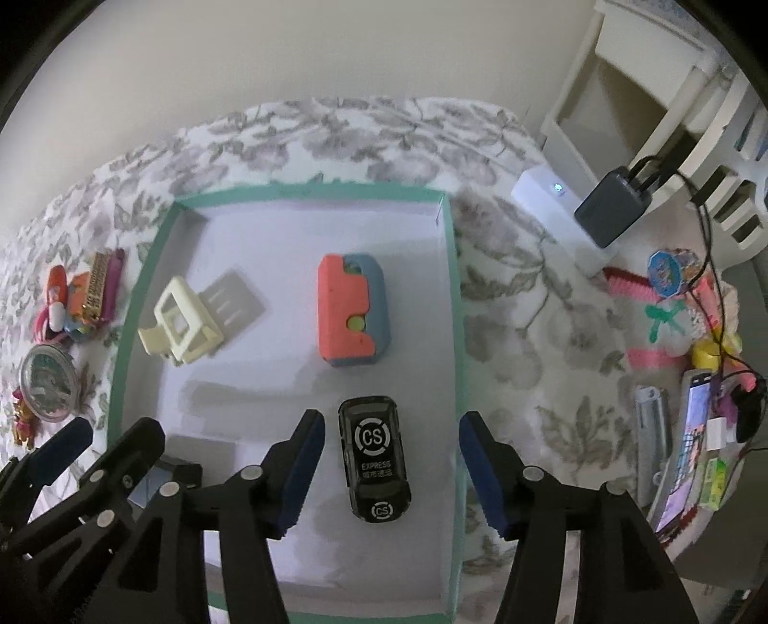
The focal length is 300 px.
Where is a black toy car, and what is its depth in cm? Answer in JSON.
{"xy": [375, 463], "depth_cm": 13.4}
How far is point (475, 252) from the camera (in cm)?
21.3
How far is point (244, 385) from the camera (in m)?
0.166
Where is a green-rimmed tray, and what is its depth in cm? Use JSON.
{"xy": [454, 312], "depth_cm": 17.1}
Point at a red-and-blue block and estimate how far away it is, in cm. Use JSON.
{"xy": [353, 312], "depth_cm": 16.5}
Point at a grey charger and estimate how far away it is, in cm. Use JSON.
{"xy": [615, 211], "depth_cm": 16.2}
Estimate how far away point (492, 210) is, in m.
0.230
